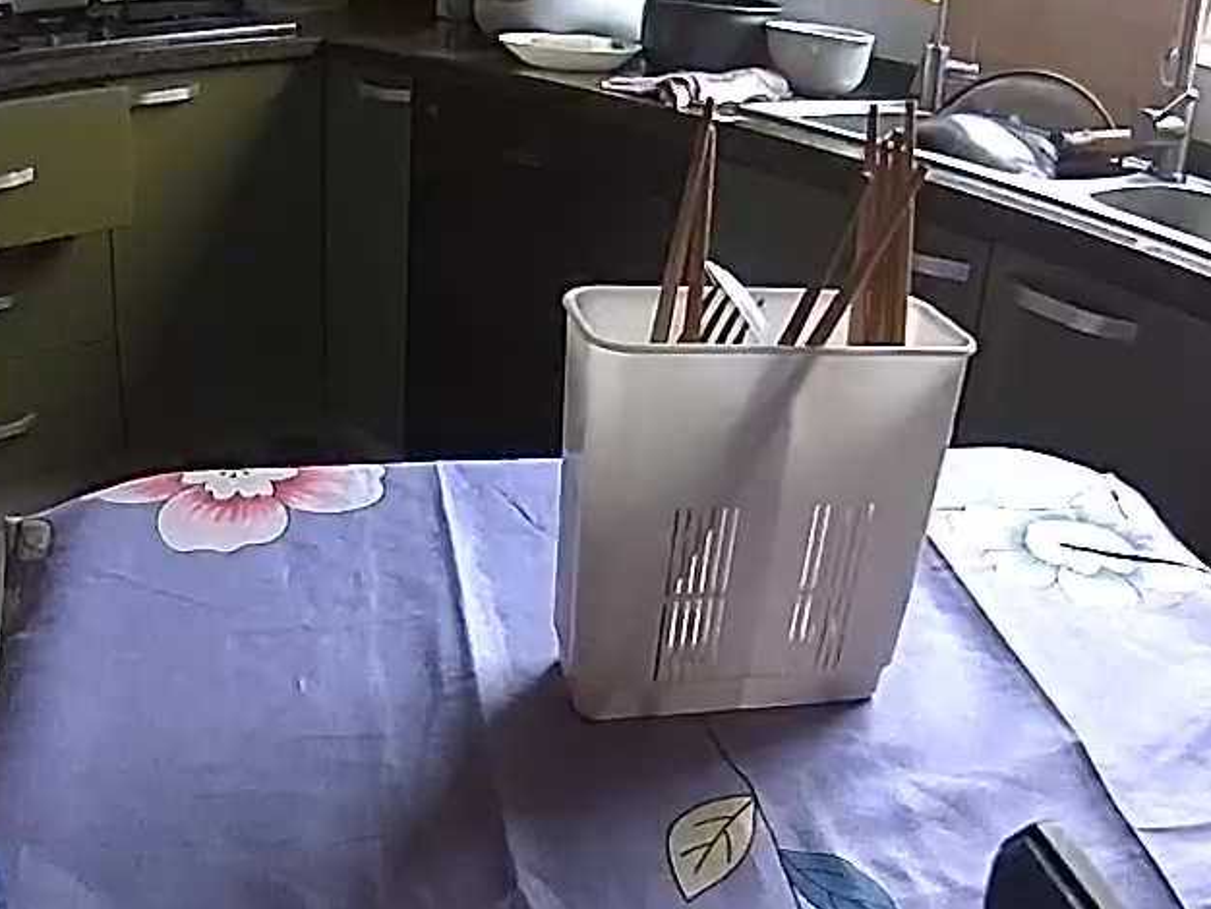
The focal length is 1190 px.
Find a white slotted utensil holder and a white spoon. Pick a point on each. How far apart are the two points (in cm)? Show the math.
White slotted utensil holder: at (767, 501), depth ≈ 42.3 cm
White spoon: at (728, 312), depth ≈ 44.3 cm
Difference in the image plane ≈ 7.3 cm
Depth difference = 44.3 − 42.3 = 2.0 cm
Straight-line distance = √(difference in the image plane² + depth difference²) = √(7.3² + 2.0²) = 7.6 cm
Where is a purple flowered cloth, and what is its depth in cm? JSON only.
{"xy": [351, 791], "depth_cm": 42.5}
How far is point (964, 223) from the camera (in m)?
1.052
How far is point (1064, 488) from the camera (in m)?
0.670
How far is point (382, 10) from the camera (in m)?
2.236
